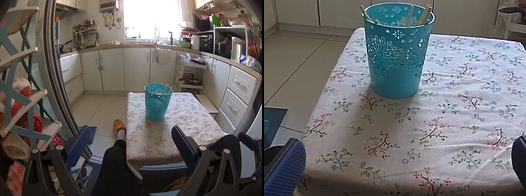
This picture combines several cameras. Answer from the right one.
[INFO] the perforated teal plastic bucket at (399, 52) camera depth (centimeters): 43.3
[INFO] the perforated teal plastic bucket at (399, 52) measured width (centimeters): 11.4
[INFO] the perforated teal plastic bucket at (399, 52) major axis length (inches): 7.7
